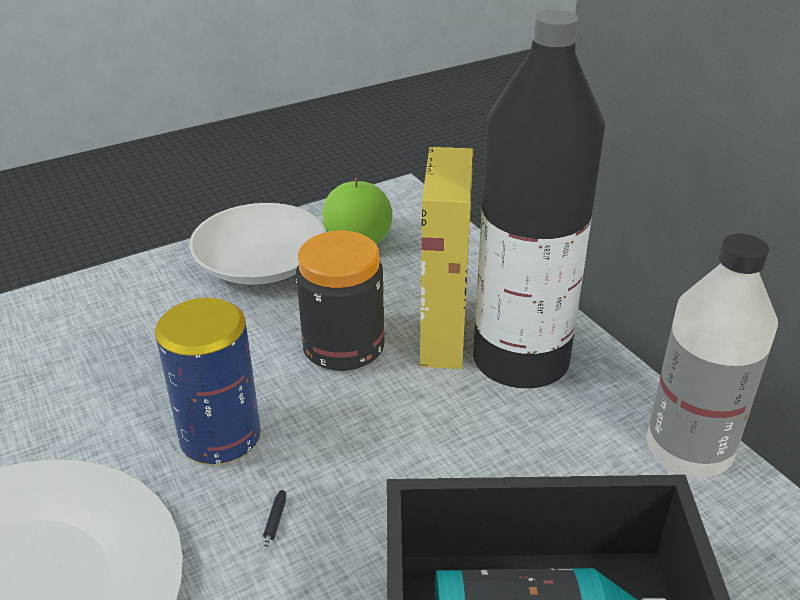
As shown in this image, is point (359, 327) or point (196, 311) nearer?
point (196, 311)

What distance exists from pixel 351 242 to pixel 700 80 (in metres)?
0.456

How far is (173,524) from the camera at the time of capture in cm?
63.2

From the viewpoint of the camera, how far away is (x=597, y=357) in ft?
2.619

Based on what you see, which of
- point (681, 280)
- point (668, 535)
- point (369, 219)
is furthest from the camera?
point (681, 280)

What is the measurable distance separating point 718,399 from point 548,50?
277mm

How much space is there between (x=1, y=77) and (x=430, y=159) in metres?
2.126

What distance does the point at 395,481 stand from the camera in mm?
585

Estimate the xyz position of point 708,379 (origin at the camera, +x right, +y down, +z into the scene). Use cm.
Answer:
(22.0, 5.7, 62.7)

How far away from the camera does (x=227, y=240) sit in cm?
93.9

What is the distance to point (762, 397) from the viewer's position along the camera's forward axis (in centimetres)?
101.7

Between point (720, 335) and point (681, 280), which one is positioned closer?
point (720, 335)

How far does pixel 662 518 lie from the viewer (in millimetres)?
601

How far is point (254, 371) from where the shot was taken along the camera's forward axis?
0.785 metres

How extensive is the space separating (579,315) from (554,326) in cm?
12.7

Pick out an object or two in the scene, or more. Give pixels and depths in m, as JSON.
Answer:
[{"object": "can", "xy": [209, 379], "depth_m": 0.639}, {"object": "jar", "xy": [340, 300], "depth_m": 0.730}]

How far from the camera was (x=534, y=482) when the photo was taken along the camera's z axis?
583 millimetres

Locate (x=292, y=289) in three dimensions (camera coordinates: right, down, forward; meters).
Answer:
(-0.108, -0.011, 0.884)
